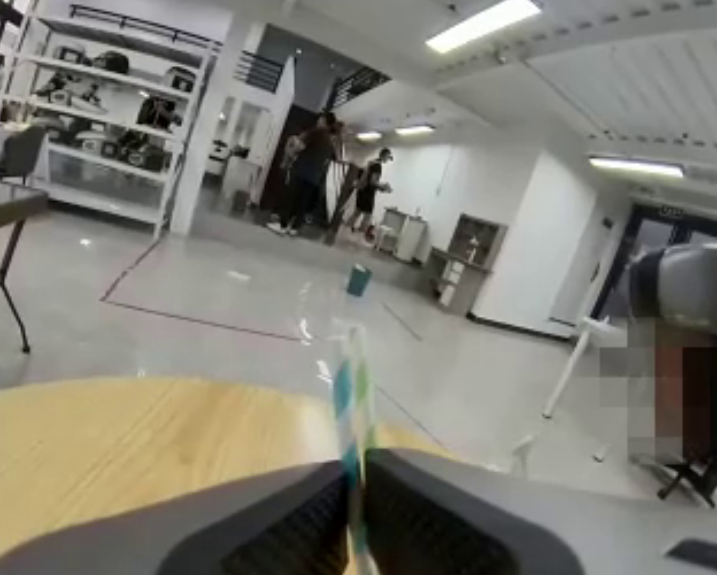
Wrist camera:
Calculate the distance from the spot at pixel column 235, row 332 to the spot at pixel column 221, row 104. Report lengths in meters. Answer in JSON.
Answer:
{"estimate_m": 2.542}
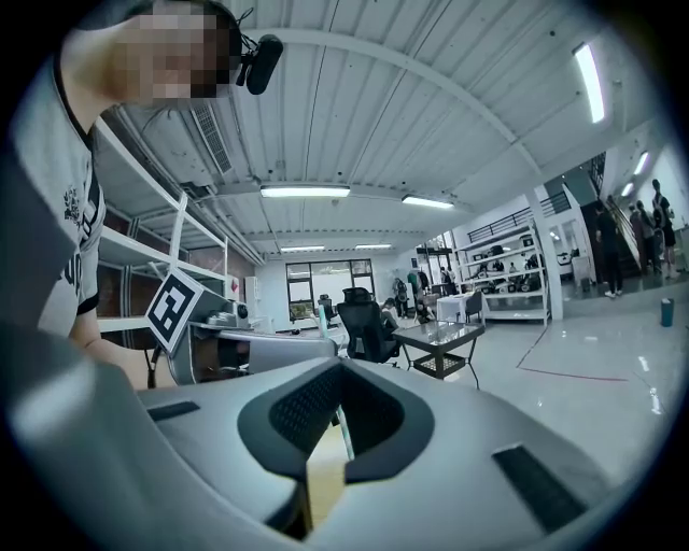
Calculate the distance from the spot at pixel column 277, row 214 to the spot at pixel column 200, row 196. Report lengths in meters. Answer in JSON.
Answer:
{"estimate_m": 1.480}
